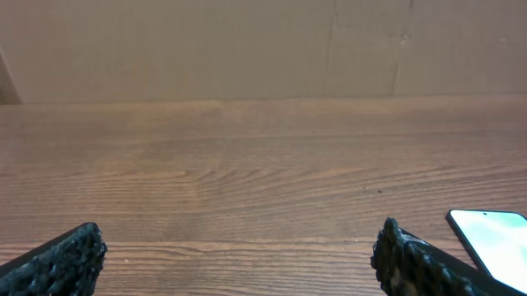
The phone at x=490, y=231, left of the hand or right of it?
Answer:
right
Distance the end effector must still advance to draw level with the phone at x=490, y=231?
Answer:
6 inches
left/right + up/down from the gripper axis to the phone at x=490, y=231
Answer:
10 inches to the right, then 6 inches down
